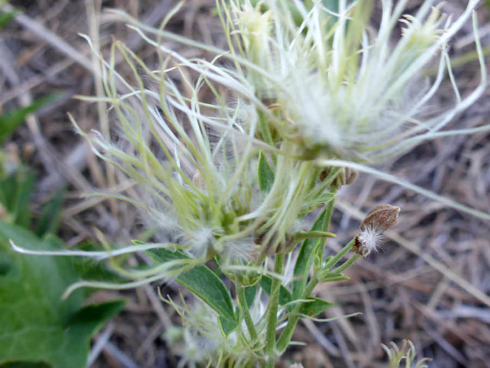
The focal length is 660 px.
### Depth reading at the green leaf at (x=202, y=287) in m? Return JSON.
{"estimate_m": 0.18}

### Tell me how long the brown dried seed pod at (x=380, y=218) is, end to end. Measure in m. Return JSON.
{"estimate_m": 0.01}

